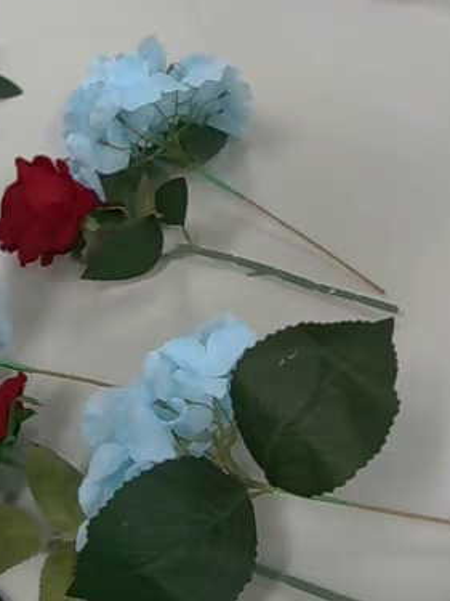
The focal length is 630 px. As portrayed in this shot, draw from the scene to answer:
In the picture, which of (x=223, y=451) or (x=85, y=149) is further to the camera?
(x=85, y=149)

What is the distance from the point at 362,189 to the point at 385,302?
0.374ft

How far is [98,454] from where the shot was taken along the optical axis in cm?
33.0

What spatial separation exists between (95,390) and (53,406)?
1.17 inches

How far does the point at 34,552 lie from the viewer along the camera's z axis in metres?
0.36

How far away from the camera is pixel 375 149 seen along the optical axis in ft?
1.87

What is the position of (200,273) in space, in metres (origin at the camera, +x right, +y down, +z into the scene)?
(-0.019, -0.021, 0.486)

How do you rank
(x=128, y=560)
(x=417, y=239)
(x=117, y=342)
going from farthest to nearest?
1. (x=417, y=239)
2. (x=117, y=342)
3. (x=128, y=560)

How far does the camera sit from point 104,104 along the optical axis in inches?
17.59

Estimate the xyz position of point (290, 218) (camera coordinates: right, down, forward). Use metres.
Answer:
(0.054, -0.068, 0.521)

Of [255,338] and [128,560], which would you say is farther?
[255,338]

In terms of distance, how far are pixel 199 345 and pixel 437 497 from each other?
0.18 metres

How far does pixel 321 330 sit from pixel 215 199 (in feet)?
0.73

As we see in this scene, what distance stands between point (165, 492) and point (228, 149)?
0.33 m

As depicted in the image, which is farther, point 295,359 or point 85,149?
point 85,149

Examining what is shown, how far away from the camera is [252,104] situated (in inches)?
23.32

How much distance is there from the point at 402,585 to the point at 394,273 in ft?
0.75

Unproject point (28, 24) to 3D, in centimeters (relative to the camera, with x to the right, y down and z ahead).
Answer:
(-20.4, -28.6, 63.8)

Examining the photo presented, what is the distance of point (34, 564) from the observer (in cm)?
36.7

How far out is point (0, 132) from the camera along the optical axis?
0.55 meters

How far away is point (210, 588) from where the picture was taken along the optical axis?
32.8cm

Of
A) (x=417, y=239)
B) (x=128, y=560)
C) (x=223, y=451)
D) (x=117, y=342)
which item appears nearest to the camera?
(x=128, y=560)

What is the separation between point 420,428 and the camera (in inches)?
16.93
